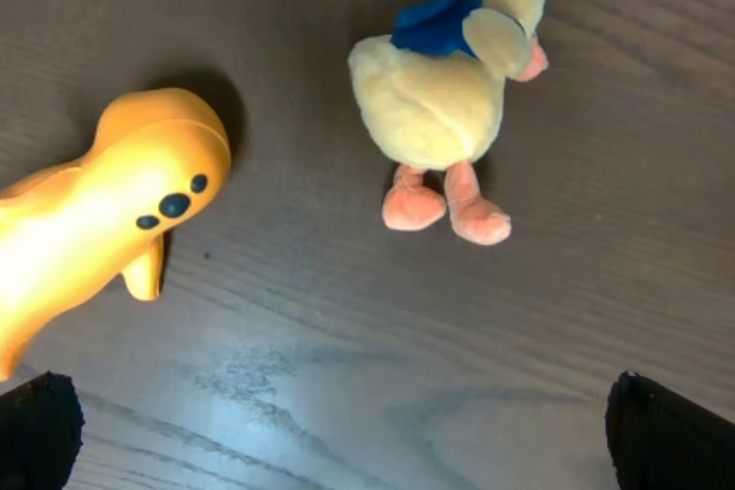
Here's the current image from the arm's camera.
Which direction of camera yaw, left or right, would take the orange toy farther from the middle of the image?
right
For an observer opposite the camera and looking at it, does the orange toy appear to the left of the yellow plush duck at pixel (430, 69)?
no
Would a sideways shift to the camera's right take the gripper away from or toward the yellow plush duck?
toward
